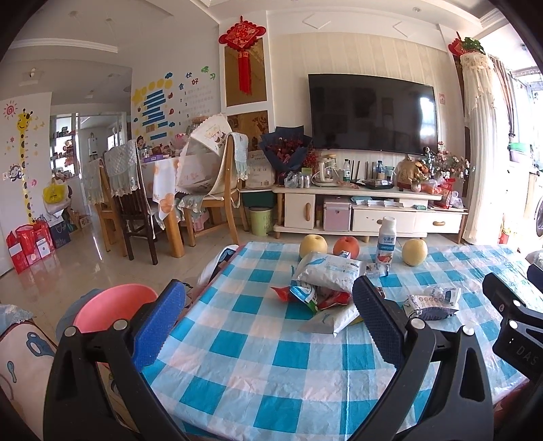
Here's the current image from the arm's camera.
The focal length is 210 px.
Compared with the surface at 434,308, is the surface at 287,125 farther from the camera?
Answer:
yes
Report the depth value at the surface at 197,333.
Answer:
334 millimetres
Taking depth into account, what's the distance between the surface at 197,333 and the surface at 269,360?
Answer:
146 millimetres
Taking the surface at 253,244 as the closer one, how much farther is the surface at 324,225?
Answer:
886 millimetres
